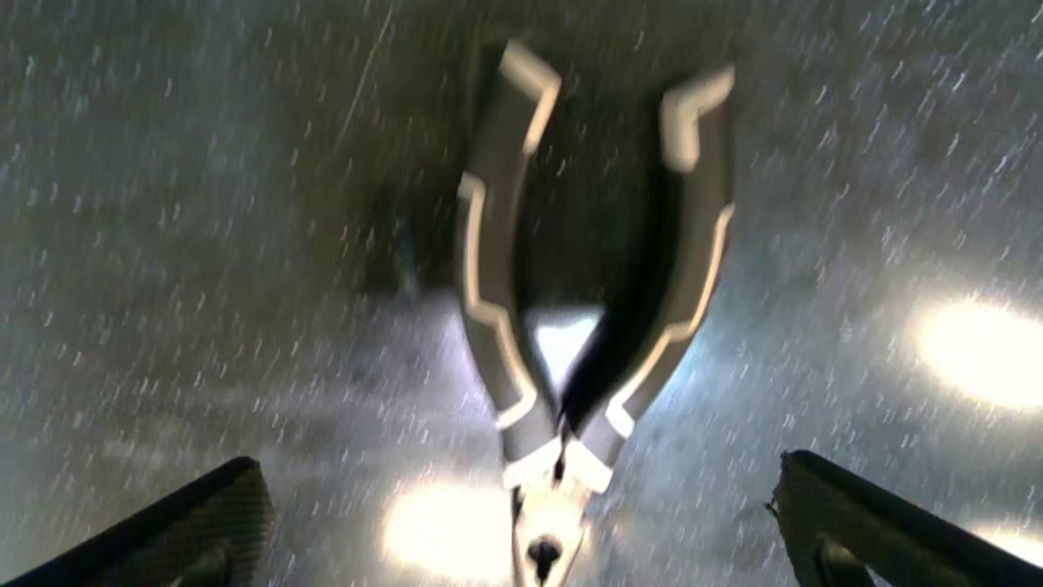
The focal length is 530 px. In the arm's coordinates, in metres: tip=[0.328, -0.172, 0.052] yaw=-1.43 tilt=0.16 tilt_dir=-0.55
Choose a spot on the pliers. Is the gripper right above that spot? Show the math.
Pliers: pixel (563, 434)
Spot straight below the gripper: (507, 412)
Gap right in the picture ≈ 0.014 m
Gap up in the picture ≈ -0.011 m
Picture right, in the arm's axes = (cos(yaw), sin(yaw)) = (cos(-1.43), sin(-1.43)) = (0.140, -0.990)
Picture up, in the arm's axes = (-sin(yaw), cos(yaw)) = (0.990, 0.140)
Move = gap right × picture right + gap up × picture up = 0.014 × (0.140, -0.990) + (-0.011) × (0.990, 0.140) = (-0.009, -0.015) m
Goal = tip + move = (0.328, -0.172) + (-0.009, -0.015) = (0.319, -0.187) m
Distance to move = √((-0.009)² + (-0.015)²) = 0.017 m
Lined up (within 0.02 m)? 0.017 < 0.02, so yes
